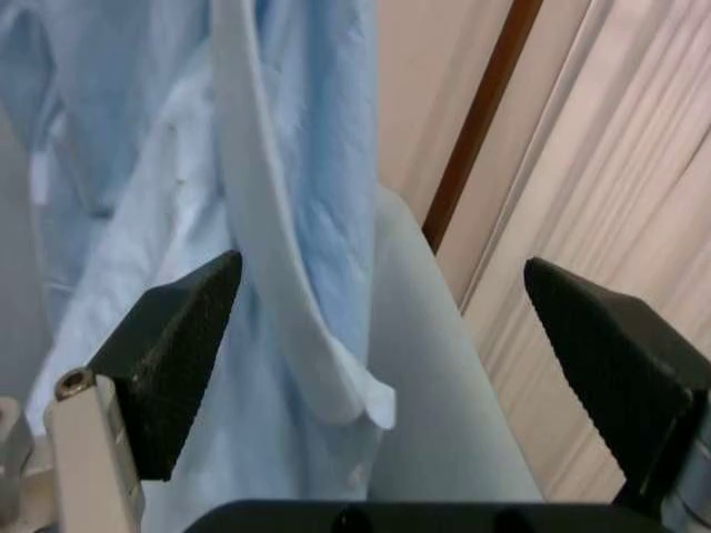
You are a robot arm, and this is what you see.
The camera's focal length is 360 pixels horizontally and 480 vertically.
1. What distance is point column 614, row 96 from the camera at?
0.834 meters.
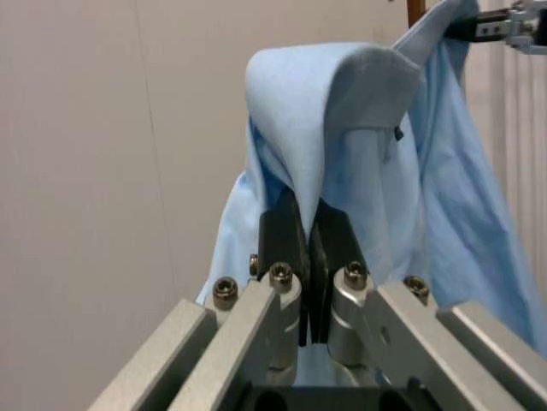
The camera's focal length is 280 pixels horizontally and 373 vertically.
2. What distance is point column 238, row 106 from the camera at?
0.661 meters.
